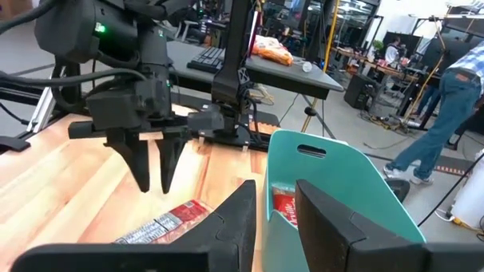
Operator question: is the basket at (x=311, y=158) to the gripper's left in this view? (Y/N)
N
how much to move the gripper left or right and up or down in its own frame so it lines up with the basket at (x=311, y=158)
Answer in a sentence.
The sideways and vertical offset from the gripper's axis to the basket at (x=311, y=158) is 10.4 centimetres to the right and 14.9 centimetres down.
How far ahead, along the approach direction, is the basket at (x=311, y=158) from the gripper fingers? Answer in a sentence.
The axial distance from the jaws to the basket at (x=311, y=158) is 37.6 centimetres.
